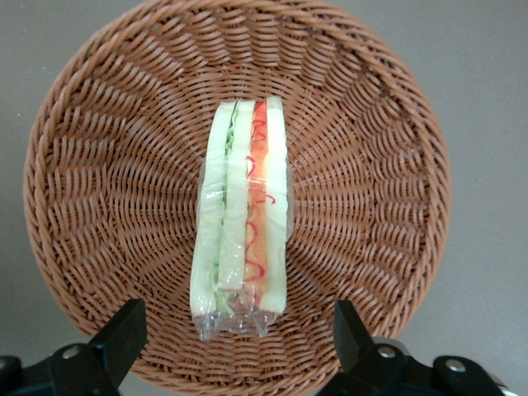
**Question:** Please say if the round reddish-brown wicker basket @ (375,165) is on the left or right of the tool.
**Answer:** Right

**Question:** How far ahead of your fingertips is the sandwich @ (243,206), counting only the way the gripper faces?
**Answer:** Roughly 14 mm

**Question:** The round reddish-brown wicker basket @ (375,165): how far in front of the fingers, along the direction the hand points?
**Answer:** Roughly 102 mm

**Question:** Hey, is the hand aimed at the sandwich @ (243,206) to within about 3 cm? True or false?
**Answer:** False

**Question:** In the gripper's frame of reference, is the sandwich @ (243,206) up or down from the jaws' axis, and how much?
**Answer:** 48 mm up

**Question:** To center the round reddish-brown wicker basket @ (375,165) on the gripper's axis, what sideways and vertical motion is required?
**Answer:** 100 mm to the right; 66 mm up

